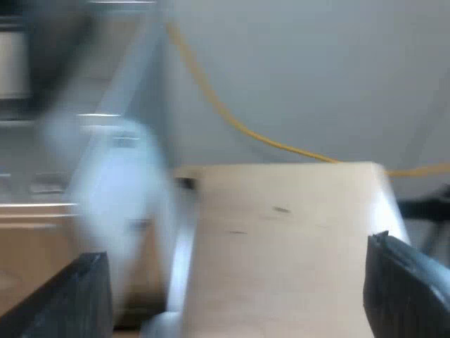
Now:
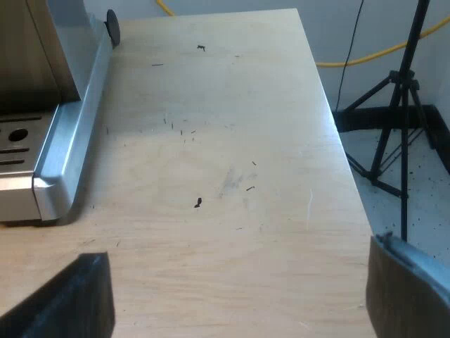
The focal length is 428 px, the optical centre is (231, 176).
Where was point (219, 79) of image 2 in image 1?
[306, 259]
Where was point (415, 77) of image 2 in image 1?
out of view
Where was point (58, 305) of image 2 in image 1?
on the gripper
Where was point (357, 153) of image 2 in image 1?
hidden
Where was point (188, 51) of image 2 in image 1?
[269, 215]
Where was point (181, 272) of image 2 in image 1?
out of view
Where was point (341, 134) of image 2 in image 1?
hidden
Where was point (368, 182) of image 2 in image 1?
hidden
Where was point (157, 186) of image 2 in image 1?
out of view
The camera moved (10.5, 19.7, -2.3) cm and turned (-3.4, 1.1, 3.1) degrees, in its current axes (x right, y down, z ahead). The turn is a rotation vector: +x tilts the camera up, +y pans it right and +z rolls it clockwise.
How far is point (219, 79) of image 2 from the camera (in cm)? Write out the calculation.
In image 1: (306, 259)
Lens distortion: small
Corrected for the turn = (306, 259) rotated by (3.4, -1.1, -3.1) degrees = (301, 229)
Disparity in y = 229 − 79 = 150 px
Pixels from centre = 229 − 176 = 53 px
Depth = (focal length × move down − pixels from centre × move ahead) / disparity = (428 × 19.7 − 53 × (-2.3)) / 150 = (8431.6 − (-121.9)) / 150 = 8553.5 / 150 = 57.0 cm
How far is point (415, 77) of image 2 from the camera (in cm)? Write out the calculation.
In image 1: out of view, so can't triangulate
Depth ≈ 140.7 cm
